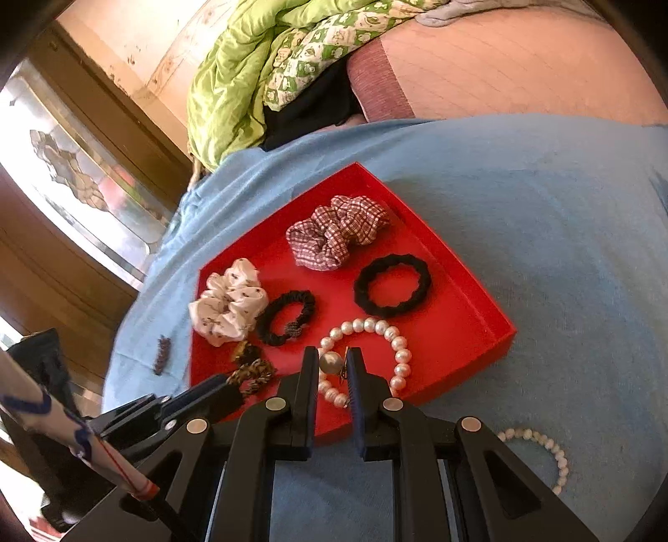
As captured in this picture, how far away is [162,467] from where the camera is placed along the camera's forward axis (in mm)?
46

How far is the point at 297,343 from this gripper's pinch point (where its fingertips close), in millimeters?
80

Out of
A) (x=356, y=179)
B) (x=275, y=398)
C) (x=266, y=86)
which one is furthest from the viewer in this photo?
(x=266, y=86)

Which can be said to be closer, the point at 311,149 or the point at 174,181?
the point at 311,149

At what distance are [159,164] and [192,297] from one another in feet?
2.89

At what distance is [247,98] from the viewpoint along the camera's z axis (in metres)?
0.43

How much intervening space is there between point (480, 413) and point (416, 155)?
0.29 meters

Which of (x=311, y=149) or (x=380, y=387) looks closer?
(x=380, y=387)

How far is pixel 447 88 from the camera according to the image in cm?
27.8

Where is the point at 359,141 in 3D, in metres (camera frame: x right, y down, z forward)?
(0.048, -0.234, 0.363)

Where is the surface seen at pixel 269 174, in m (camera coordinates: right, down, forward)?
(-0.104, -0.195, 0.404)

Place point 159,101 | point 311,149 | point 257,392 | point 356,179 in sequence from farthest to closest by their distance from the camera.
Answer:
point 159,101 > point 311,149 > point 356,179 > point 257,392

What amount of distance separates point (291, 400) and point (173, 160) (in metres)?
1.18

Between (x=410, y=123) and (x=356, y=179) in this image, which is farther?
(x=410, y=123)

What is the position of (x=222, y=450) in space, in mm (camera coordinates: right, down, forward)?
(-33, 50, 62)

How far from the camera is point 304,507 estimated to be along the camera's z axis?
12.4 centimetres

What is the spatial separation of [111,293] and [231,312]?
84.0cm

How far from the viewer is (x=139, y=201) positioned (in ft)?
2.53

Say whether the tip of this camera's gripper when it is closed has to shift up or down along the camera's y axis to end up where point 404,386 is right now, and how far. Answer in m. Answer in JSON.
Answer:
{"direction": "down", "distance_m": 0.023}

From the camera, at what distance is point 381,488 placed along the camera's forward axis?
11.5cm

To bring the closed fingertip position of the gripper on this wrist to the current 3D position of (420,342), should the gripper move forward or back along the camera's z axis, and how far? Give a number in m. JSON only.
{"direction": "forward", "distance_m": 0.026}

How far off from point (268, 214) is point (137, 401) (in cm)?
28.8

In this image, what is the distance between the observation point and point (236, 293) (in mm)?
233

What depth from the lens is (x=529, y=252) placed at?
5.66 inches

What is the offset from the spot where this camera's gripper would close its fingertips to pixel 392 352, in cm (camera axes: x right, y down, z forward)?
(4.0, 0.6, 3.2)

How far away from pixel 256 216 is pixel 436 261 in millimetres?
270

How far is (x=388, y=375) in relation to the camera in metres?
0.15
